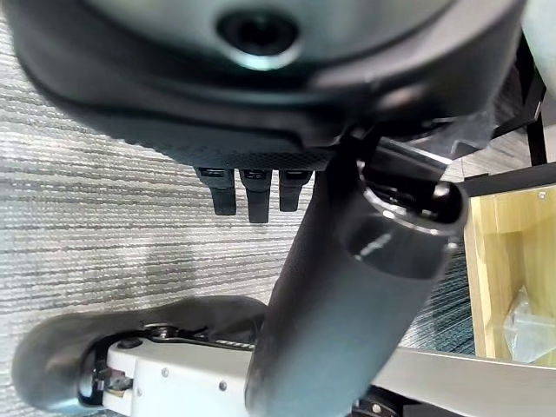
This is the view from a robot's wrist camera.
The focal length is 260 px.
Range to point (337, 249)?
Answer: 6.2 centimeters.
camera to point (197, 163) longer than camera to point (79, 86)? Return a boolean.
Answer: True
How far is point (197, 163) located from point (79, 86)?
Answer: 3.7 centimeters.
